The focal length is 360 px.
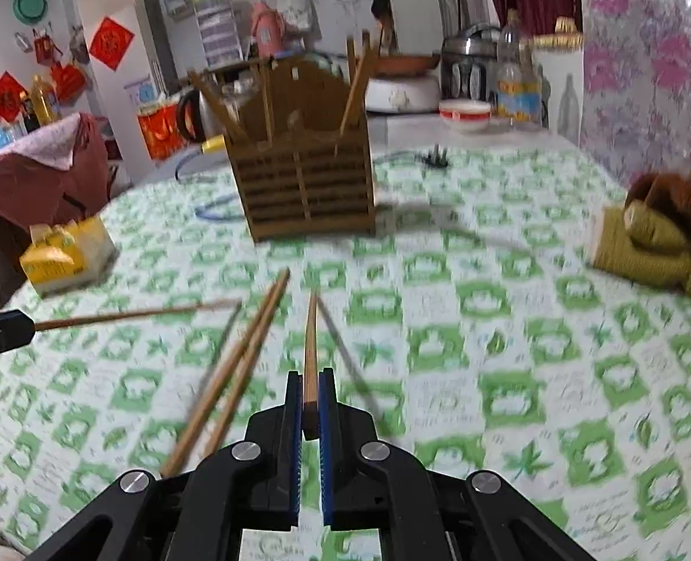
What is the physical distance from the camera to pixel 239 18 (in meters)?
1.866

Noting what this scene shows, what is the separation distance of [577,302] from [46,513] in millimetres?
448

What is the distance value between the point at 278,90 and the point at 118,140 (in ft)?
8.561

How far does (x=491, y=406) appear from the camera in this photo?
0.663 ft

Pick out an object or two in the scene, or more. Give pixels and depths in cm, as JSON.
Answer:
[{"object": "slatted wooden utensil holder", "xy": [308, 186], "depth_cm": 36.0}]

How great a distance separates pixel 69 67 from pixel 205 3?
1.375 m

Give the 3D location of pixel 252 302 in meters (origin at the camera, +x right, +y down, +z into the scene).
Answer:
(-0.084, 0.020, 0.314)

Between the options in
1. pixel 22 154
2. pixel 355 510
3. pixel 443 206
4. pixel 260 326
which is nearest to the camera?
pixel 355 510

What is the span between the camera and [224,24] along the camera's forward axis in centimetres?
166.5

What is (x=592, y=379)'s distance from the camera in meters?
0.200

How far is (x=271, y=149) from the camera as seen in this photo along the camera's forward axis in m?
0.334

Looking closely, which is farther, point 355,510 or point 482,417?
point 482,417

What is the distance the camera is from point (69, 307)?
34.3 cm

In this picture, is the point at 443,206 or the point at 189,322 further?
the point at 443,206

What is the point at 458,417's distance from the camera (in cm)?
20.0

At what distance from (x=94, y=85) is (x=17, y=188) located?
1.694 metres

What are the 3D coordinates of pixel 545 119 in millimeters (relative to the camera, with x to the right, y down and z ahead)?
(586, -462, 835)

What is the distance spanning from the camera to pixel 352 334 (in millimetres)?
269
